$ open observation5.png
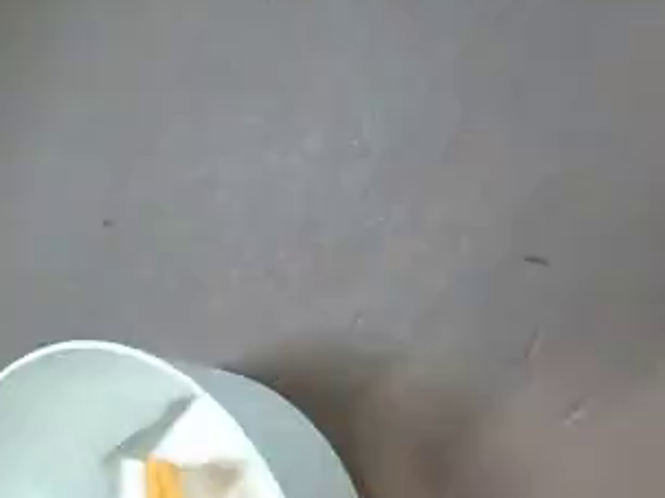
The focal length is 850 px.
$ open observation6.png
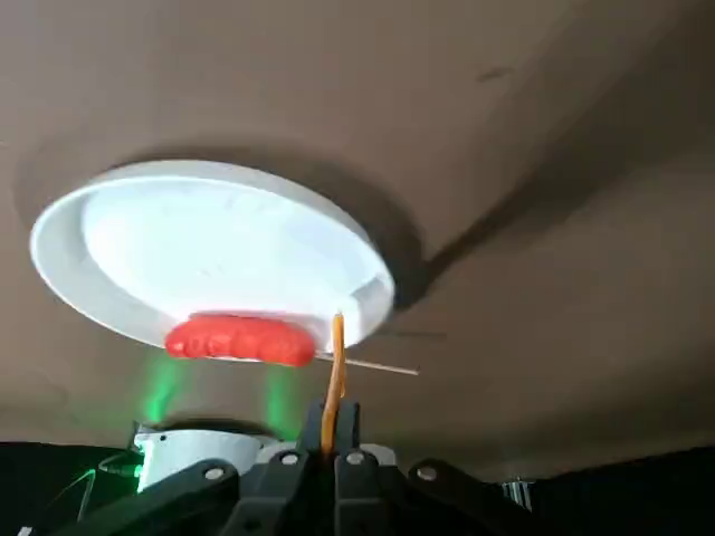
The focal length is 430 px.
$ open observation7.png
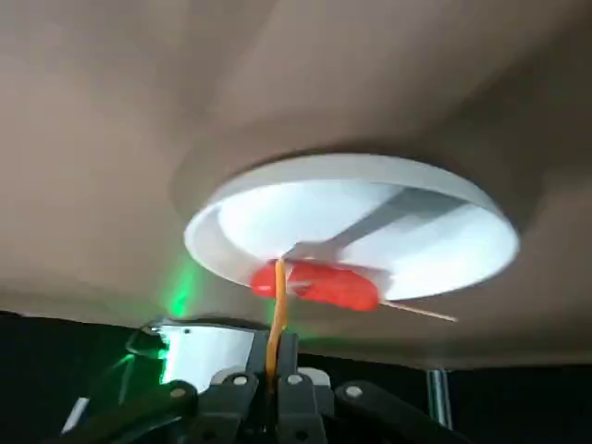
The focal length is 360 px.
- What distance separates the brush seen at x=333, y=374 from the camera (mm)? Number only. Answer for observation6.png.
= 166
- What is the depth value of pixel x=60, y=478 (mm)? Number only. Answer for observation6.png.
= 610
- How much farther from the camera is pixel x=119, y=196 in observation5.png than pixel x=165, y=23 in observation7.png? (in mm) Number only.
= 146
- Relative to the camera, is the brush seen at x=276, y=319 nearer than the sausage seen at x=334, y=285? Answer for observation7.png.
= yes
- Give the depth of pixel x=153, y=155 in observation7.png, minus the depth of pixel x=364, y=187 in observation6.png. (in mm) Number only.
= -32
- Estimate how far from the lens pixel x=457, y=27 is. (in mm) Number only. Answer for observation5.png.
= 198
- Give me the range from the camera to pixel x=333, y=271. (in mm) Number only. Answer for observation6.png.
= 240
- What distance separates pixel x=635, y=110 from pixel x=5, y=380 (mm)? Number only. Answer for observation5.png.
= 154
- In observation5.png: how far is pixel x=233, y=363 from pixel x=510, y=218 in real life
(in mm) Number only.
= 85
